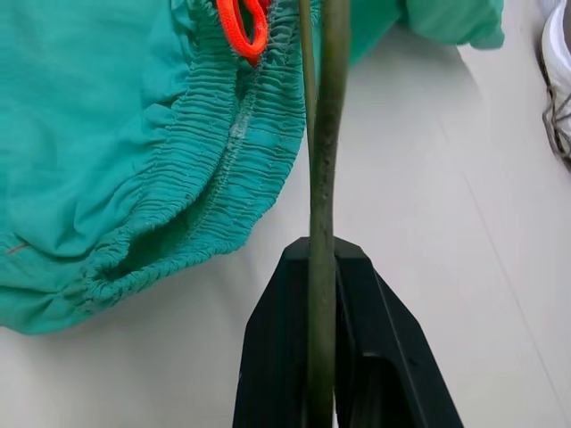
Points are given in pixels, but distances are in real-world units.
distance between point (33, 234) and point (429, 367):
11.1 cm
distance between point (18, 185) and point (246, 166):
7.6 cm
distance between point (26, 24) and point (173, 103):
7.6 cm
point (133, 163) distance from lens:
12.8 cm
